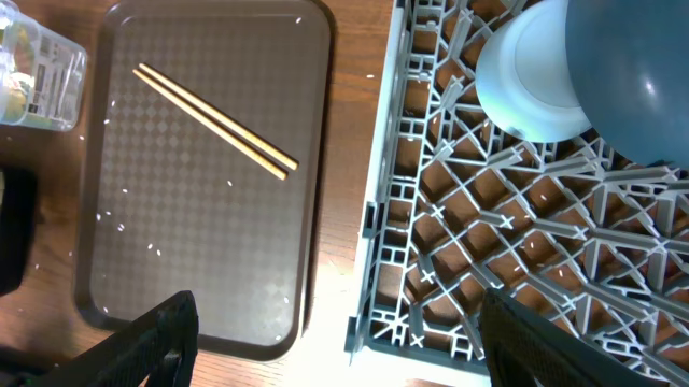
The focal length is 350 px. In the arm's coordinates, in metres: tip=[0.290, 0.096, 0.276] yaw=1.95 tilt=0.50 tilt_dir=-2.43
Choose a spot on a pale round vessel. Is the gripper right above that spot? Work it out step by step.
Pale round vessel: at (533, 86)
Where the gripper would land: (389, 237)
Gap right in the picture ≈ 0.113 m
Gap up in the picture ≈ 0.124 m
Picture right, in the arm's axes = (cos(yaw), sin(yaw)) = (cos(1.95), sin(1.95)) = (-0.370, 0.929)
Picture up, in the arm's axes = (-sin(yaw), cos(yaw)) = (-0.929, -0.370)
Move = gap right × picture right + gap up × picture up = 0.113 × (-0.370, 0.929) + 0.124 × (-0.929, -0.370) = (-0.157, 0.059) m
New position = tip + move = (0.290, 0.096) + (-0.157, 0.059) = (0.133, 0.155) m
Length of the move = √((-0.157)² + 0.059²) = 0.168 m
Lined up (within 0.02 m)? 0.168 ≥ 0.02, so no
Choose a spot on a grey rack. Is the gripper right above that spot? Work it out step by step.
Grey rack: at (484, 237)
Where the gripper would land: (389, 237)
Gap right in the picture ≈ 0.096 m
Gap up in the picture ≈ 0.001 m
Picture right, in the arm's axes = (cos(yaw), sin(yaw)) = (cos(1.95), sin(1.95)) = (-0.370, 0.929)
Picture up, in the arm's axes = (-sin(yaw), cos(yaw)) = (-0.929, -0.370)
Move = gap right × picture right + gap up × picture up = 0.096 × (-0.370, 0.929) + 0.001 × (-0.929, -0.370) = (-0.036, 0.089) m
New position = tip + move = (0.290, 0.096) + (-0.036, 0.089) = (0.254, 0.185) m
Length of the move = √((-0.036)² + 0.089²) = 0.096 m
Lined up (within 0.02 m)? 0.096 ≥ 0.02, so no
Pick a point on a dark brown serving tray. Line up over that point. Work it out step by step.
Dark brown serving tray: at (206, 237)
Where the gripper would land: (389, 237)
Gap right in the picture ≈ -0.216 m
Gap up in the picture ≈ -0.005 m
Picture right, in the arm's axes = (cos(yaw), sin(yaw)) = (cos(1.95), sin(1.95)) = (-0.370, 0.929)
Picture up, in the arm's axes = (-sin(yaw), cos(yaw)) = (-0.929, -0.370)
Move = gap right × picture right + gap up × picture up = -0.216 × (-0.370, 0.929) + (-0.005) × (-0.929, -0.370) = (0.085, -0.199) m
New position = tip + move = (0.290, 0.096) + (0.085, -0.199) = (0.375, -0.103) m
Length of the move = √(0.085² + (-0.199)²) = 0.216 m
Lined up before moving (within 0.02 m)? 0.216 ≥ 0.02, so no
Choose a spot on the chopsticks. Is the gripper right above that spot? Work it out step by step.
Chopsticks: at (224, 119)
Where the gripper would land: (389, 237)
Gap right in the picture ≈ -0.193 m
Gap up in the picture ≈ 0.133 m
Picture right, in the arm's axes = (cos(yaw), sin(yaw)) = (cos(1.95), sin(1.95)) = (-0.370, 0.929)
Picture up, in the arm's axes = (-sin(yaw), cos(yaw)) = (-0.929, -0.370)
Move = gap right × picture right + gap up × picture up = -0.193 × (-0.370, 0.929) + 0.133 × (-0.929, -0.370) = (-0.052, -0.229) m
New position = tip + move = (0.290, 0.096) + (-0.052, -0.229) = (0.238, -0.133) m
Length of the move = √((-0.052)² + (-0.229)²) = 0.235 m
Lined up (within 0.02 m)? 0.235 ≥ 0.02, so no
